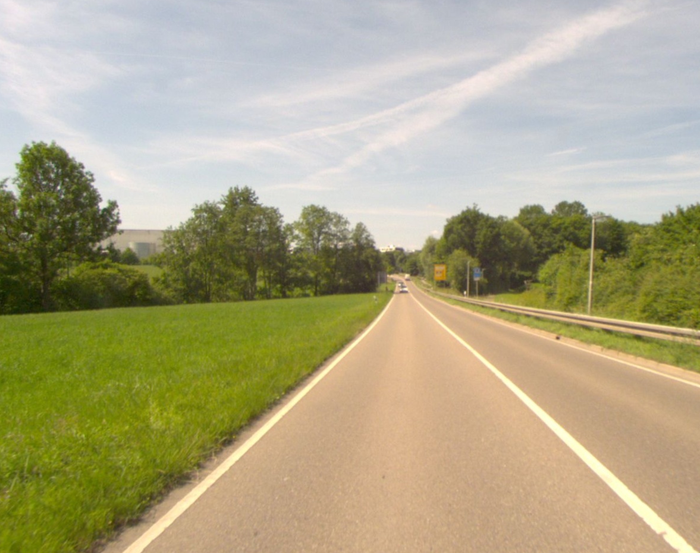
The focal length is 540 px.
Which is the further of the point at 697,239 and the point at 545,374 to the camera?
the point at 697,239

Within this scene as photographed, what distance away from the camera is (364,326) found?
21.4 meters

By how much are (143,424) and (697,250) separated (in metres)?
20.6

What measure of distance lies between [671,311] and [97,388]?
58.6 feet

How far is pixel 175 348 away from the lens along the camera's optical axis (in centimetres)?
1733

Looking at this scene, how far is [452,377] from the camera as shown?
9697 millimetres

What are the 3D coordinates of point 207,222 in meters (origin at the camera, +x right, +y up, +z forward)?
(-19.22, 7.41, 80.06)

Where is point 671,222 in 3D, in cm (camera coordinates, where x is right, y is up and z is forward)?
(1522, 253, 2373)

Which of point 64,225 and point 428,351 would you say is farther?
point 64,225

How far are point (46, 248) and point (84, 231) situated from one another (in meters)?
5.24

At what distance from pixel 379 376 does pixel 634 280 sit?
60.8 feet

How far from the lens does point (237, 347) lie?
1669cm

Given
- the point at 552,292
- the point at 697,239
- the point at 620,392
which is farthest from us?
the point at 552,292

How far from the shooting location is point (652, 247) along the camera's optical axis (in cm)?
2453

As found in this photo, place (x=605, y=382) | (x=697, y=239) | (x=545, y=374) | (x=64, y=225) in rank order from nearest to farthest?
(x=605, y=382) < (x=545, y=374) < (x=697, y=239) < (x=64, y=225)

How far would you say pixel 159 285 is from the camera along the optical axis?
75274 mm

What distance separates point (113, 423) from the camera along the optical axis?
23.0 feet

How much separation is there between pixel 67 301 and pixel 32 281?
4.37m

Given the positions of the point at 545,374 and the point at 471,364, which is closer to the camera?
the point at 545,374

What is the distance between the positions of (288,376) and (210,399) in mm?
1622

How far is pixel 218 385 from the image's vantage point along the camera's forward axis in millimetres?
9006

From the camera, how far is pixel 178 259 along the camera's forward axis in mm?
77216

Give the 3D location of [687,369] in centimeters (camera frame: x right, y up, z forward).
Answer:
(639, -176, 939)
